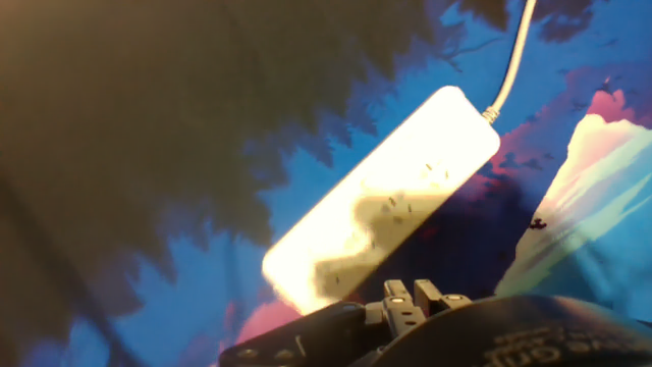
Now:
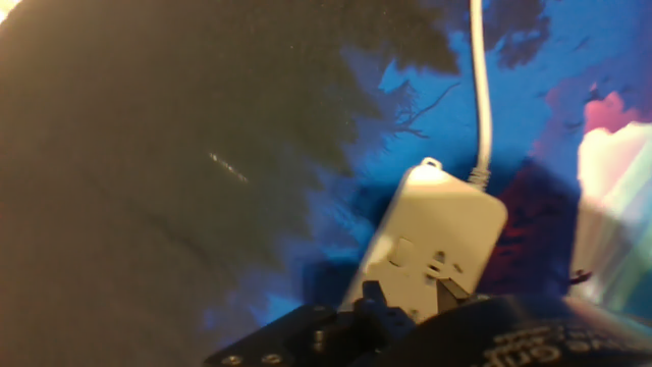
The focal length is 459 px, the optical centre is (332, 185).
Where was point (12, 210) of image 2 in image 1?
[131, 11]
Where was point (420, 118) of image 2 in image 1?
[462, 55]
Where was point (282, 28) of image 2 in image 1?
out of view
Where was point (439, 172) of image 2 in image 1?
[461, 97]
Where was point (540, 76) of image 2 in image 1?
[567, 57]
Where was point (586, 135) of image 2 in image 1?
[585, 116]
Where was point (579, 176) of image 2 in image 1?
[568, 146]
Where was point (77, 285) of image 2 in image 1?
[161, 86]
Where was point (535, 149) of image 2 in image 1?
[542, 112]
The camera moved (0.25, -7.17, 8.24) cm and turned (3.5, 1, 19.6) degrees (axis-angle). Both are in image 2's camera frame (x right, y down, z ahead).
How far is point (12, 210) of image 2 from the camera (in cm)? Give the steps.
Match in image 1: (131, 11)
Lens distortion: small
Without the rotation = (131, 11) rotated by (-3.5, -1, -19.6) degrees = (83, 118)
Disparity in y = 118 - 210 = -92 px
Pixels from centre = 118 - 185 = -67 px
Depth = (focal length × move down - pixels from centre × move ahead) / disparity = (459 × (-7.17) - (-67) × 8.24) / (-92) = (-3291.03 - (-552.08)) / (-92) = -2738.95 / (-92) = 29.8 cm
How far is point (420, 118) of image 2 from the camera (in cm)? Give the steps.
Match in image 1: (462, 55)
Lens distortion: small
Without the rotation = (462, 55) rotated by (-3.5, -1, -19.6) degrees = (406, 51)
Disparity in y = 51 - 118 = -67 px
Pixels from centre = 51 - 185 = -134 px
Depth = (focal length × move down - pixels from centre × move ahead) / disparity = (459 × (-7.17) - (-134) × 8.24) / (-67) = (-3291.03 - (-1104.16)) / (-67) = -2186.87 / (-67) = 32.6 cm
